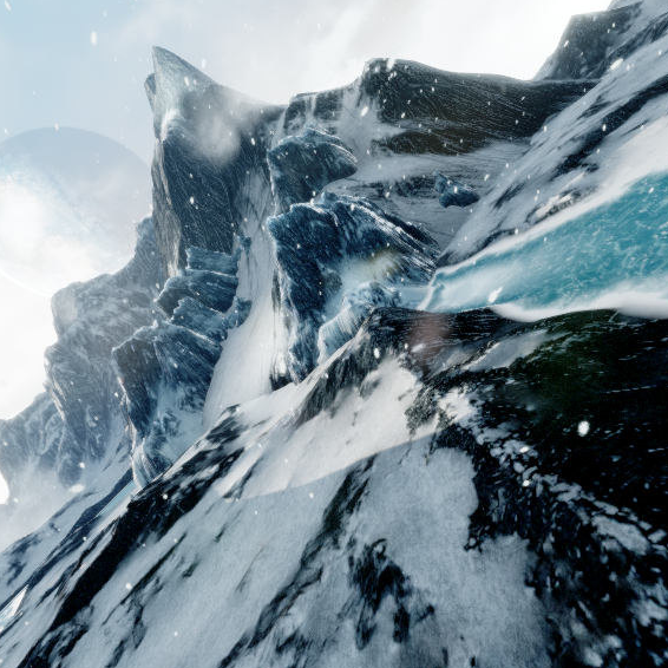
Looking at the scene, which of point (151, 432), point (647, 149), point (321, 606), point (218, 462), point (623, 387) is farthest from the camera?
point (151, 432)

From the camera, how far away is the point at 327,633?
343 centimetres

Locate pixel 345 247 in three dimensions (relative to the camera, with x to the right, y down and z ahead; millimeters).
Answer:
(475, -3695, 16055)

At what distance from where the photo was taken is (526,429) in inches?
131

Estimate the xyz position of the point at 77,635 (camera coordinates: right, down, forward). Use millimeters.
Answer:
(-5555, 6520, 8172)

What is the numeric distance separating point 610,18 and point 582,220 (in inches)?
1249

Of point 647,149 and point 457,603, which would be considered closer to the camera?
point 457,603

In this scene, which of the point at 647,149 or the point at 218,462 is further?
the point at 218,462

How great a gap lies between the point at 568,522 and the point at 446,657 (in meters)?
1.20

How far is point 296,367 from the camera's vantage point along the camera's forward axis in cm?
1440

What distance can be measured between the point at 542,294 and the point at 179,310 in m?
25.4

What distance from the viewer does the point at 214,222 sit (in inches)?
1410

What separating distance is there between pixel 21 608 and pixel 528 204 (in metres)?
26.5

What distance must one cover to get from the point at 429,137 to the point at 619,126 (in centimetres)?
1208

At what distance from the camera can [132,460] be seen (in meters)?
22.2

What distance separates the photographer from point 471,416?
12.9 ft

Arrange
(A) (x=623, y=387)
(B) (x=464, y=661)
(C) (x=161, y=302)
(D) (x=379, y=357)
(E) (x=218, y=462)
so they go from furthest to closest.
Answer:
(C) (x=161, y=302) > (E) (x=218, y=462) > (D) (x=379, y=357) > (A) (x=623, y=387) > (B) (x=464, y=661)

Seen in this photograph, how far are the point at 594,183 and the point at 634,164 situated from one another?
2.68ft

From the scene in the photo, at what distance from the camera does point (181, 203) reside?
123 feet

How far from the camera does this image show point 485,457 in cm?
333

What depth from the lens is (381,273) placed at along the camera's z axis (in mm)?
14258

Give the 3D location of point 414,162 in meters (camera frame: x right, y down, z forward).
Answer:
(4.34, -9.23, 20.29)

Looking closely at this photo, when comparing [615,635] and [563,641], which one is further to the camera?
[563,641]
